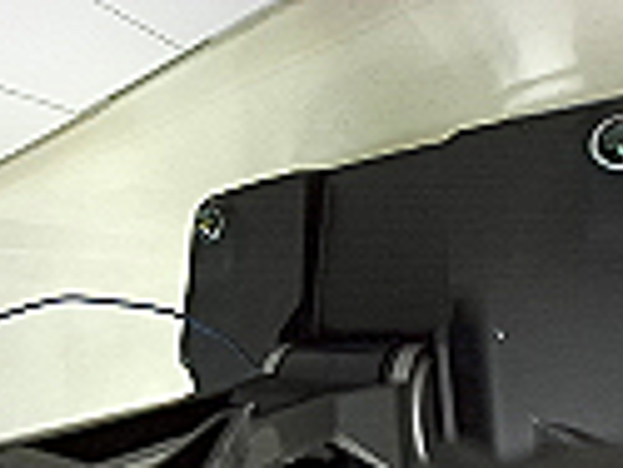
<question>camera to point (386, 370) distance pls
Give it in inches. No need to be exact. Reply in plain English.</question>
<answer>Seen from the camera, point (386, 370) lies at a depth of 16 inches.</answer>
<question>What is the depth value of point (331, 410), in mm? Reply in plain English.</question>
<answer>The distance from the camera to point (331, 410) is 332 millimeters.</answer>
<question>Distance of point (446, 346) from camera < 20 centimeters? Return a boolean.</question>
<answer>false</answer>
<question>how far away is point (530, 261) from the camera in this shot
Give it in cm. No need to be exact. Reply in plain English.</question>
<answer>Measured from the camera, point (530, 261) is 43 centimeters away.</answer>
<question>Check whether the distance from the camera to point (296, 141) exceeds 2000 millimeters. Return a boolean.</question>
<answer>false</answer>
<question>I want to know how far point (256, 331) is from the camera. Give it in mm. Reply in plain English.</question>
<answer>Point (256, 331) lies at roughly 616 millimeters from the camera.</answer>
